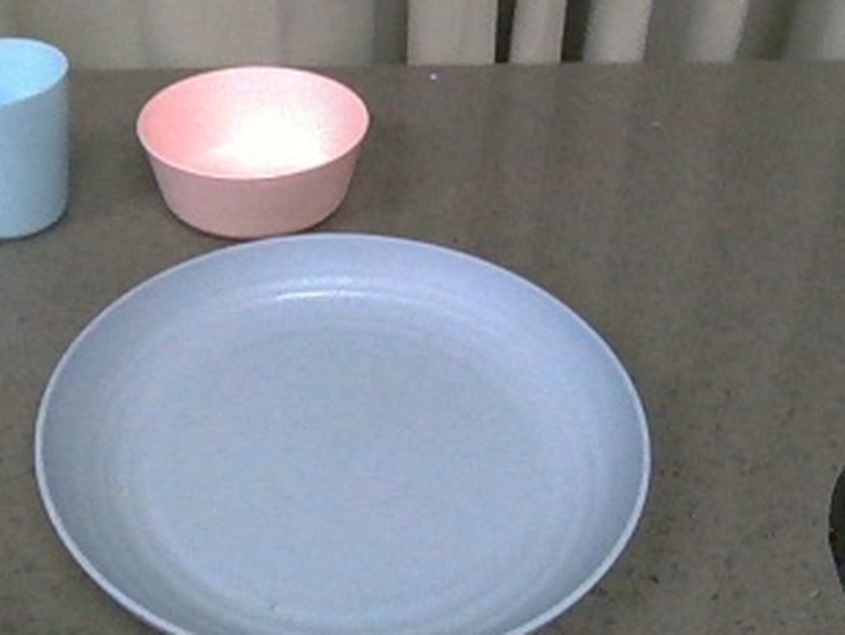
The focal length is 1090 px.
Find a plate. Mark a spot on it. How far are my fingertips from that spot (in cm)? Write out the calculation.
Where the fingertips would meet: pixel (373, 490), depth: about 10.0 cm
Plate: pixel (345, 458), depth: about 41.0 cm
Forward = object depth - fingertip depth = 41.0 - 10.0 = 31.0 cm
Right of the fingertips: about 1.4 cm
Down from the fingertips: about 5.7 cm
Total distance = sqrt(forward^2 + right^2 + down^2) = sqrt(31.0^2 + 1.4^2 + 5.7^2) = 31.6 cm
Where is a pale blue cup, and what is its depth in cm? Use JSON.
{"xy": [4, 143], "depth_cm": 51.4}
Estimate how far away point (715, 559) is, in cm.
37.8
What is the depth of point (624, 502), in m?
0.368
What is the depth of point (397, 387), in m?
0.442
